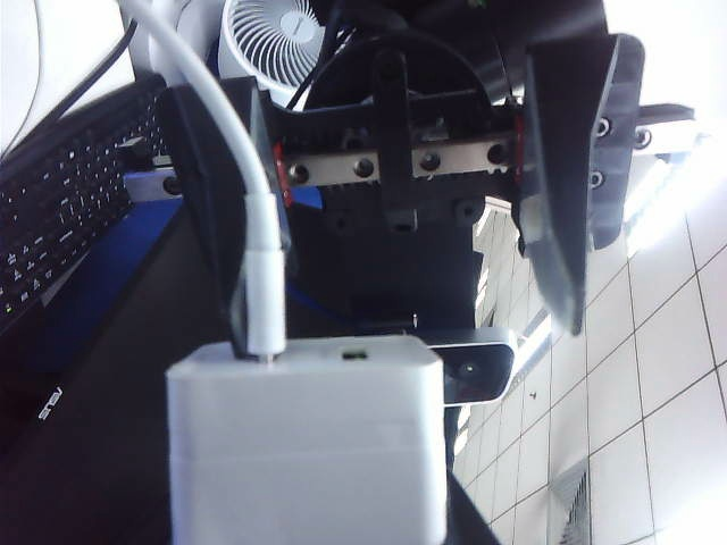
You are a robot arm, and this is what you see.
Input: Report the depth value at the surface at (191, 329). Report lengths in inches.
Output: 21.2 in
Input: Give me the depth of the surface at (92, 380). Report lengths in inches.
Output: 19.3 in
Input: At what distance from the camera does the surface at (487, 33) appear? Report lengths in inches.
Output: 8.6 in
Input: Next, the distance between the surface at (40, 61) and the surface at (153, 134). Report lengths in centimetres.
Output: 21.3 cm
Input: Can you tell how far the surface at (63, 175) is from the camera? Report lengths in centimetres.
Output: 54.7 cm
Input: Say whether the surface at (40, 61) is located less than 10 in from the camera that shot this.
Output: no
